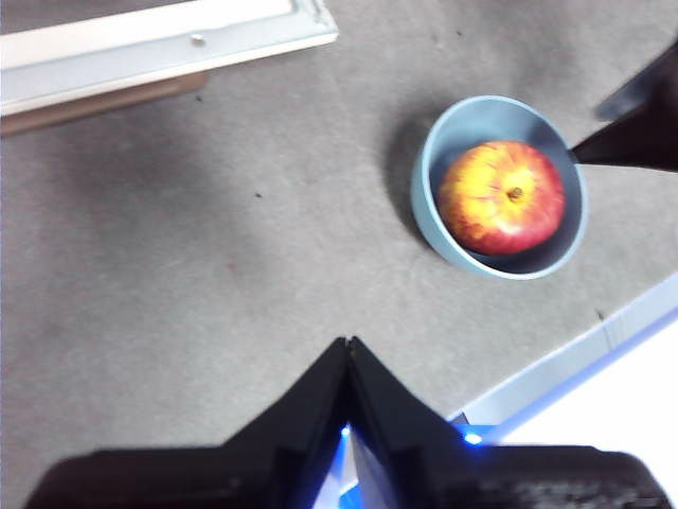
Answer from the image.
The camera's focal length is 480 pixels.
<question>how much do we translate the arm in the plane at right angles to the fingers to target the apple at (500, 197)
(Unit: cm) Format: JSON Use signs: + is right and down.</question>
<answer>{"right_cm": 9.2, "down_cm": -0.2}</answer>
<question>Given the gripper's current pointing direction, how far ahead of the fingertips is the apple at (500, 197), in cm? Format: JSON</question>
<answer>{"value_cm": 17.9}</answer>
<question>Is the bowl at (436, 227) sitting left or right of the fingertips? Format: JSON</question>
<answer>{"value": "right"}</answer>
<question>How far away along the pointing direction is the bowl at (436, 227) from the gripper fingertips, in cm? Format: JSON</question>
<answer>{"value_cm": 16.4}</answer>
